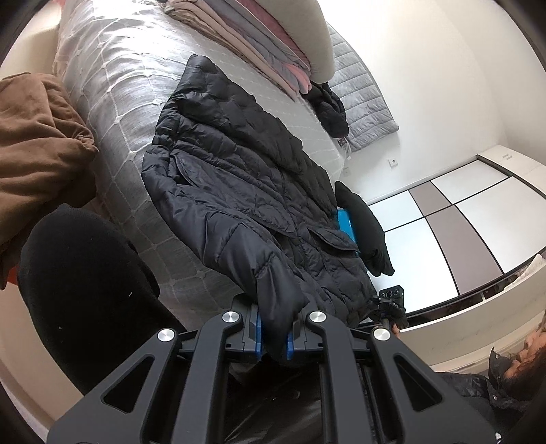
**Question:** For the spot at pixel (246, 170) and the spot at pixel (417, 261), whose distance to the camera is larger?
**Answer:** The spot at pixel (417, 261)

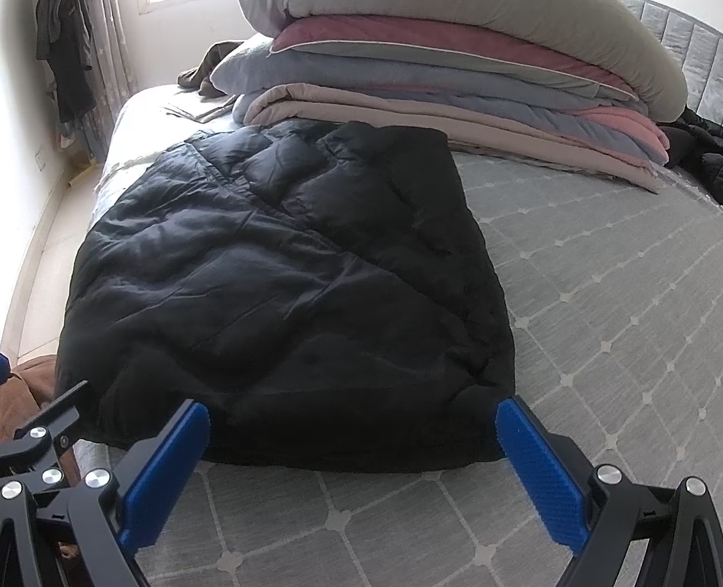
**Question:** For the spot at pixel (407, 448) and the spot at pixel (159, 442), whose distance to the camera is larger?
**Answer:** The spot at pixel (407, 448)

